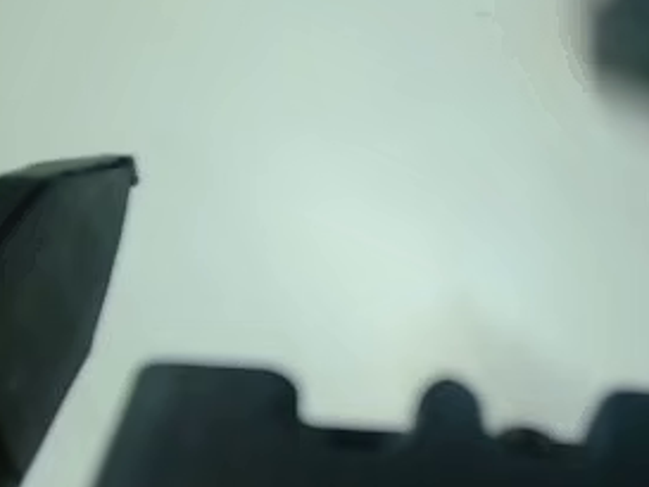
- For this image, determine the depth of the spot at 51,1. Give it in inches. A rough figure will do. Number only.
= 12
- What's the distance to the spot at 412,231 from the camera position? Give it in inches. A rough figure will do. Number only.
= 8
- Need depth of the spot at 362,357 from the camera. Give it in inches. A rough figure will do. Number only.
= 7
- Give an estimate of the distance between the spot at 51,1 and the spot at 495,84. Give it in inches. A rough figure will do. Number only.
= 7
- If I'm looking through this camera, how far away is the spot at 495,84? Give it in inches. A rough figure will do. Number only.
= 8
